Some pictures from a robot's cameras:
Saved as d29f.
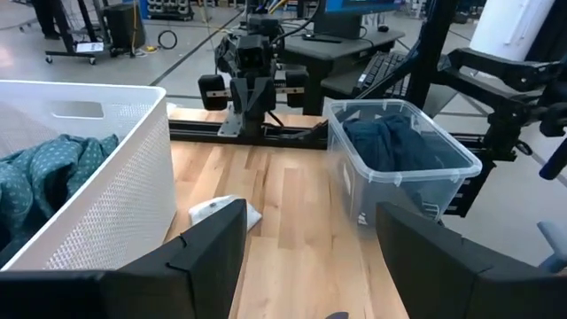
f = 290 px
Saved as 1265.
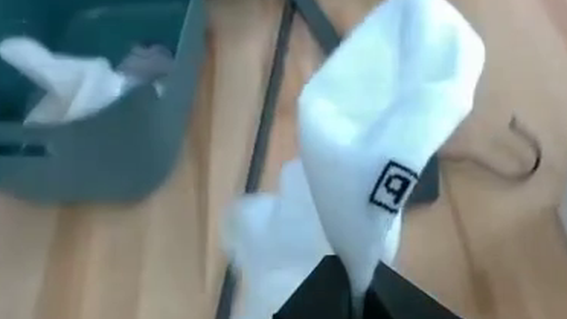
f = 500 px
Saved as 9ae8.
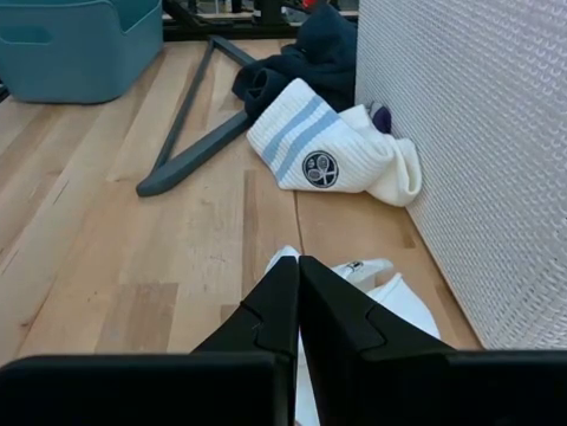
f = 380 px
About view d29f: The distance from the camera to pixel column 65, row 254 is twenty-two centimetres.
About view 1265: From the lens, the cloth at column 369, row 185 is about nine centimetres away.
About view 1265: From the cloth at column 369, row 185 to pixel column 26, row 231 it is thirty-nine centimetres.
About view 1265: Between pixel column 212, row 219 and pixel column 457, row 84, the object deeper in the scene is pixel column 212, row 219.
